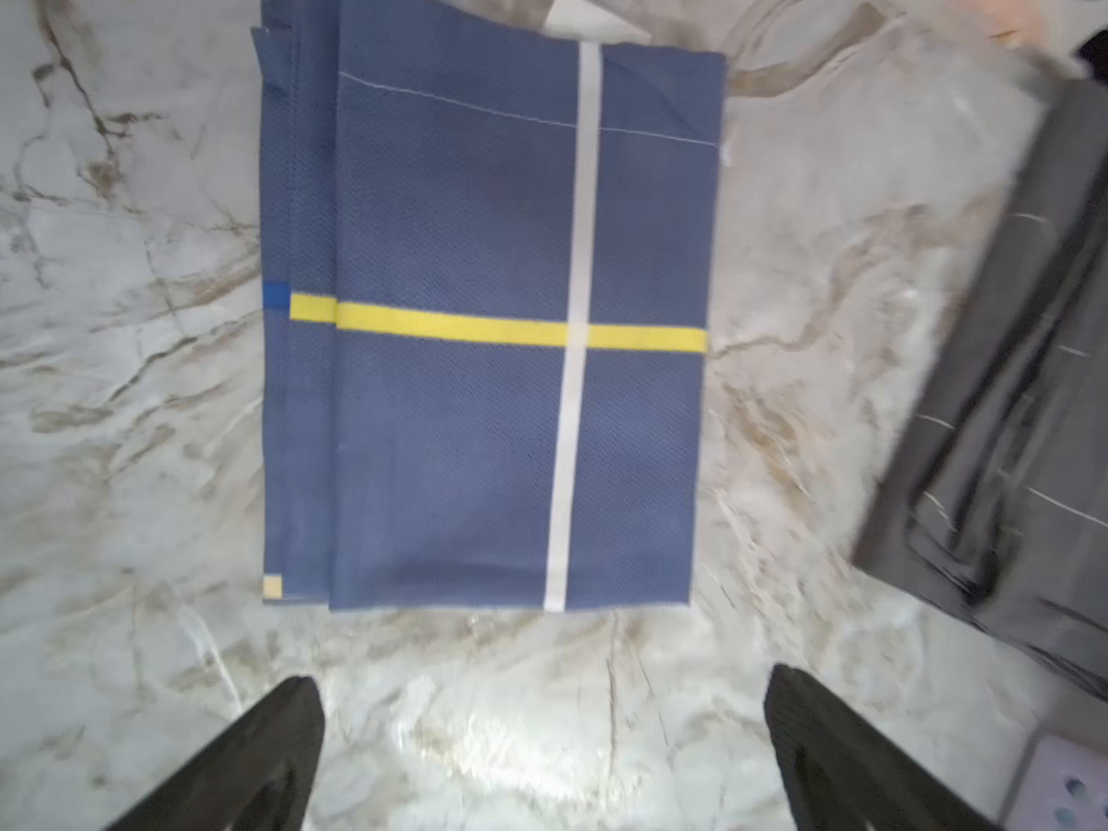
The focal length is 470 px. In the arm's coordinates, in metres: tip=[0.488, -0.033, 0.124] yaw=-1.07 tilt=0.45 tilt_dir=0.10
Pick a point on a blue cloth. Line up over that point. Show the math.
Blue cloth: pixel (416, 102)
Going straight down, the gripper lands at: (504, 541)
Gap right in the picture ~ -0.031 m
Gap up in the picture ~ 0.160 m
Picture right, in the arm's axes = (cos(yaw), sin(yaw)) = (cos(-1.07), sin(-1.07)) = (0.480, -0.877)
Picture up, in the arm's axes = (-sin(yaw), cos(yaw)) = (0.877, 0.480)
Move = gap right * picture right + gap up * picture up = -0.031 * (0.480, -0.877) + 0.160 * (0.877, 0.480) = (0.125, 0.104) m
New position = tip + move = (0.488, -0.033) + (0.125, 0.104) = (0.613, 0.071) m
Distance to move = sqrt(0.125**2 + 0.104**2) = 0.163 m
Already lined up (within 0.02 m)? 0.163 >= 0.02, so no
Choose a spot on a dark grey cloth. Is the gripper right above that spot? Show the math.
Dark grey cloth: pixel (1044, 517)
Going straight down, the gripper lands at: (504, 541)
Gap right in the picture ~ 0.264 m
Gap up in the picture ~ -0.002 m
Picture right, in the arm's axes = (cos(yaw), sin(yaw)) = (cos(-1.07), sin(-1.07)) = (0.480, -0.877)
Picture up, in the arm's axes = (-sin(yaw), cos(yaw)) = (0.877, 0.480)
Move = gap right * picture right + gap up * picture up = 0.264 * (0.480, -0.877) + (-0.002) * (0.877, 0.480) = (0.125, -0.232) m
New position = tip + move = (0.488, -0.033) + (0.125, -0.232) = (0.613, -0.265) m
Distance to move = sqrt(0.125**2 + (-0.232)**2) = 0.264 m
Lined up (within 0.02 m)? 0.264 >= 0.02, so no
